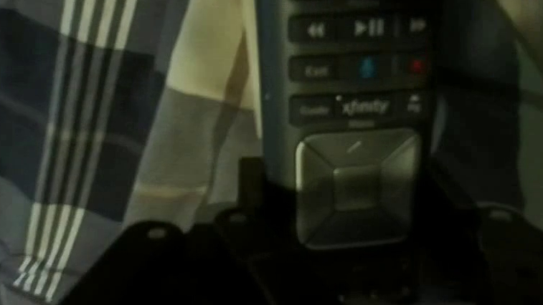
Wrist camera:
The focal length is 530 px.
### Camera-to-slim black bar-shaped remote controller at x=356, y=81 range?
13.1 cm.

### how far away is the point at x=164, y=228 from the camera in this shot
11.9 cm.

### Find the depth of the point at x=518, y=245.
11.3 cm.

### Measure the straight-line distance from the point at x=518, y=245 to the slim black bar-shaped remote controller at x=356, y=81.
5.0 cm.

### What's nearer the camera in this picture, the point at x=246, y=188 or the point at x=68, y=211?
The point at x=246, y=188.

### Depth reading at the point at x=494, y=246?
11.1 cm.

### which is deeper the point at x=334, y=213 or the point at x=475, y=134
The point at x=475, y=134.

